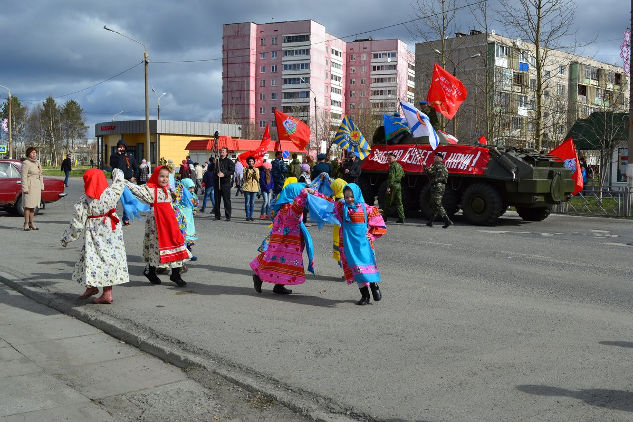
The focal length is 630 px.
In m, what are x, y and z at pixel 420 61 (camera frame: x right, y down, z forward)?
(4.88, -7.02, 29.77)

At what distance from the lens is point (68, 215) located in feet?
61.5

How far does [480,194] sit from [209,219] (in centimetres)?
745

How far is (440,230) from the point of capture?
15.1 metres

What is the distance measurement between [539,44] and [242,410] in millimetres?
22196

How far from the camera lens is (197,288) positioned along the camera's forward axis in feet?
26.9

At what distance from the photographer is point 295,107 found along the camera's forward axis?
74.7 m

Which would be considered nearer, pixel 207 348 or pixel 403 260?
pixel 207 348

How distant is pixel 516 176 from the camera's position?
611 inches

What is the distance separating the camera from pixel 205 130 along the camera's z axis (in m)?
67.8

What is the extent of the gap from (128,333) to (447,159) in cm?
1245

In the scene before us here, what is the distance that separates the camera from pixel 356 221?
711cm

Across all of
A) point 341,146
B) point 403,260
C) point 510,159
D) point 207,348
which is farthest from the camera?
point 341,146

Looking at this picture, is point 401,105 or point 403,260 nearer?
point 403,260

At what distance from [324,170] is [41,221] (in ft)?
26.8

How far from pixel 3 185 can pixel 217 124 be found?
51909 mm

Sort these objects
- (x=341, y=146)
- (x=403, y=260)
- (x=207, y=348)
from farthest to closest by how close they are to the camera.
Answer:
(x=341, y=146) > (x=403, y=260) > (x=207, y=348)

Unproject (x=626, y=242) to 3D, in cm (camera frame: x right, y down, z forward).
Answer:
(640, 66, 1303)

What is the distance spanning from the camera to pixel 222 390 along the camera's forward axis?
15.3 ft

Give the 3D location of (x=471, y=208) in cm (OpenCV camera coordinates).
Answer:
(402, -8, 1636)

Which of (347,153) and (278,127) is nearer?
(347,153)

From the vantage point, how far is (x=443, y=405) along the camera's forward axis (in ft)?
13.7

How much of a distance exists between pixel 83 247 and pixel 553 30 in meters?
21.0
